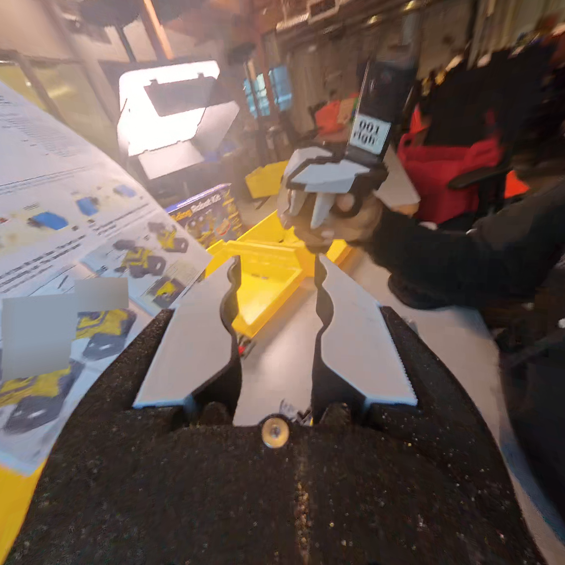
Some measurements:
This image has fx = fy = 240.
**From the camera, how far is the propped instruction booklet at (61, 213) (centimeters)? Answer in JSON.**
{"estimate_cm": 31.3}

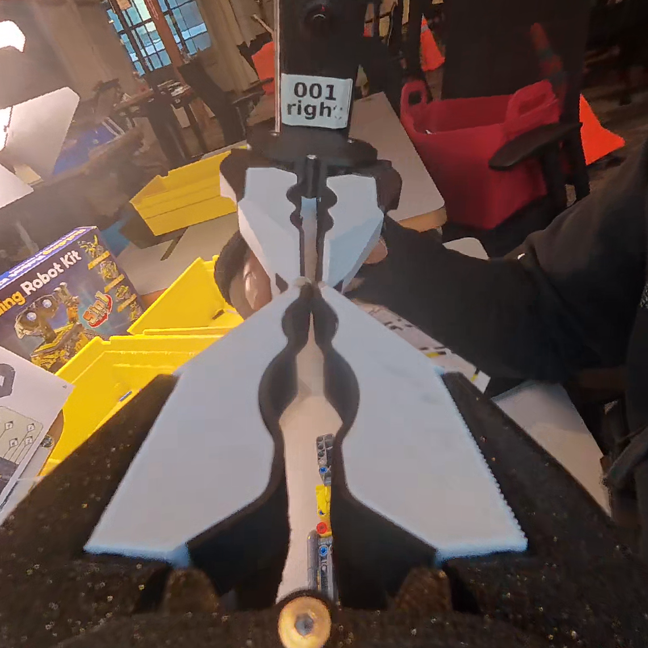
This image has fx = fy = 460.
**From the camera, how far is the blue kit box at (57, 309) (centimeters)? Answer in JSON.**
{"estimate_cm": 70.8}

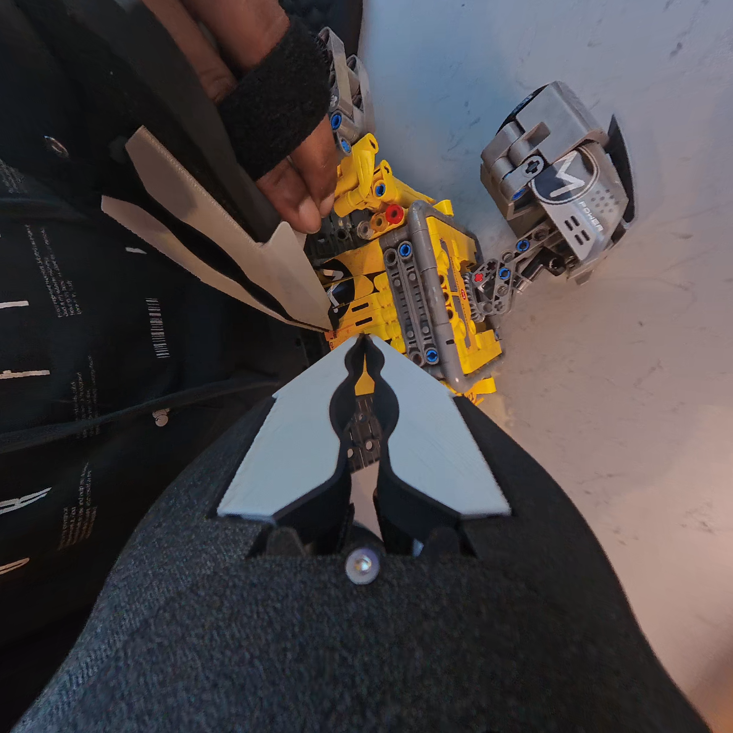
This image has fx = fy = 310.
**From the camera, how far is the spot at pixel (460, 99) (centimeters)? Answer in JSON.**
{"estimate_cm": 20.0}

